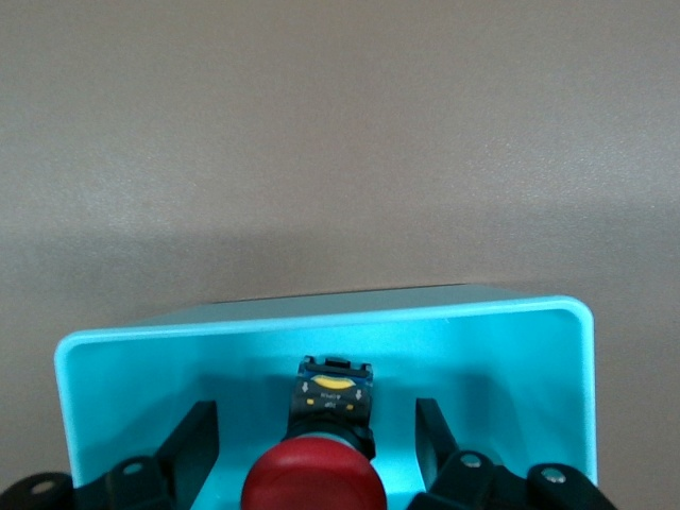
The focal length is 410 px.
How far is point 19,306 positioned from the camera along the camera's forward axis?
0.591 feet

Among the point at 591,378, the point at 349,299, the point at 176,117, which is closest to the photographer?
the point at 591,378

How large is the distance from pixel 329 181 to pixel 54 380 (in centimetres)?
15.2

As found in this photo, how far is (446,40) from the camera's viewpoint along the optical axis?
0.164 meters

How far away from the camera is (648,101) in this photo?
0.537 ft

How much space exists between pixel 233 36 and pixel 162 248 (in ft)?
0.303

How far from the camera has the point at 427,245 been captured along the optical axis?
0.171 metres

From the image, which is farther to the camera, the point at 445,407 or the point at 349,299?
the point at 445,407

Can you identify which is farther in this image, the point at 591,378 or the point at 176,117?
the point at 176,117

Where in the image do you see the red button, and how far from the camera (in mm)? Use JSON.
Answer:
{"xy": [315, 483], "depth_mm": 101}

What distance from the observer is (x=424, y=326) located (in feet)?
0.564

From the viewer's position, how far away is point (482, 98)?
0.544ft

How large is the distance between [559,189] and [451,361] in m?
0.084

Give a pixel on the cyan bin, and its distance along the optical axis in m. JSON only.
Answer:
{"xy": [531, 351], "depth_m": 0.134}

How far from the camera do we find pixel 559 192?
0.168 metres

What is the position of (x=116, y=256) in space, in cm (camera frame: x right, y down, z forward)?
(-9.8, -0.1, 17.6)

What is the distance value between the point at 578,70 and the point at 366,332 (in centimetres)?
13.6

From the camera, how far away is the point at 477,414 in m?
0.173

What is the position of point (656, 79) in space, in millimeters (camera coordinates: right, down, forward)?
(125, -72, 163)
